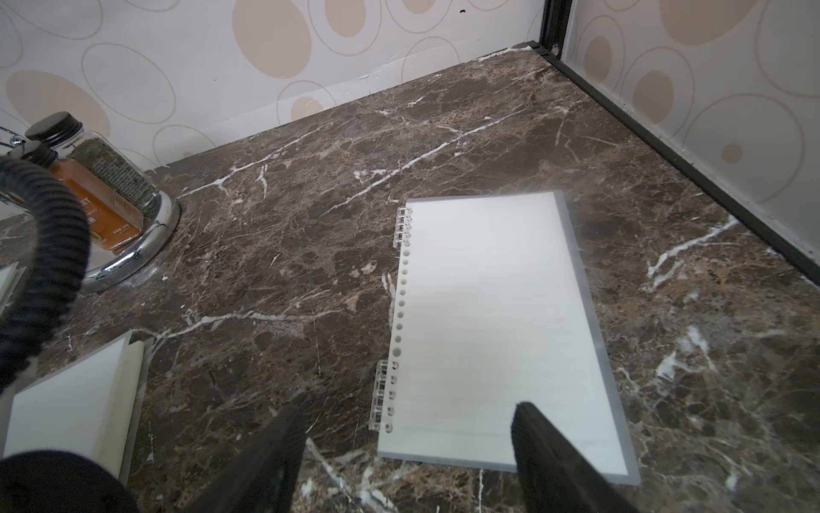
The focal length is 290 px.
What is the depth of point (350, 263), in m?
0.284
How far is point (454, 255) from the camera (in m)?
0.258
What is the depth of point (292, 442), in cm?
8.7
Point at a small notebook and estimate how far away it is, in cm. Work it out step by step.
Pixel: (496, 340)
Endpoints: (503, 470), (533, 194)
Size in pixels = √((533 - 503)² + (470 - 194)²) = 278 px
Actual size ≈ 21.1 cm
Distance from the camera = focal length × actual size / size in pixels = 290 × 21.1 / 278 = 22.0 cm
